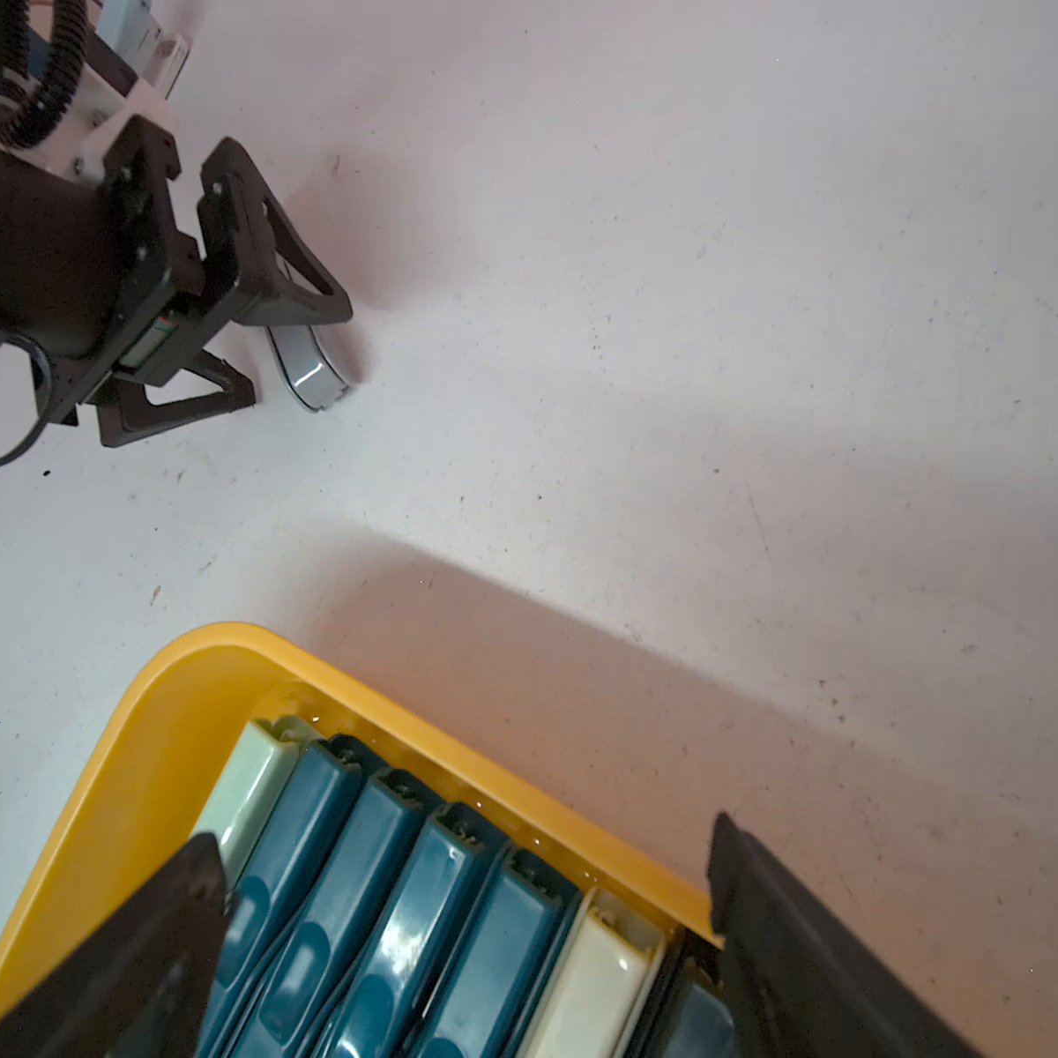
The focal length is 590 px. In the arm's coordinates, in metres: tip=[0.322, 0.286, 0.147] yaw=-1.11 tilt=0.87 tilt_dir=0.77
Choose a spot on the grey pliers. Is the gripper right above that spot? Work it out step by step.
Grey pliers: at (309, 373)
Where the gripper would land: (589, 829)
Gap right in the image ≈ -0.133 m
Gap up in the image ≈ 0.180 m
Image right, in the arm's axes = (cos(yaw), sin(yaw)) = (cos(-1.11), sin(-1.11)) = (0.445, -0.896)
Image up, in the arm's axes = (-sin(yaw), cos(yaw)) = (0.896, 0.445)
Move = gap right * image right + gap up * image up = -0.133 * (0.445, -0.896) + 0.180 * (0.896, 0.445) = (0.102, 0.199) m
Goal = tip + move = (0.322, 0.286) + (0.102, 0.199) = (0.424, 0.485) m
Distance to move = sqrt(0.102^2 + 0.199^2) = 0.224 m
Lined up (within 0.02 m)? 0.224 >= 0.02, so no
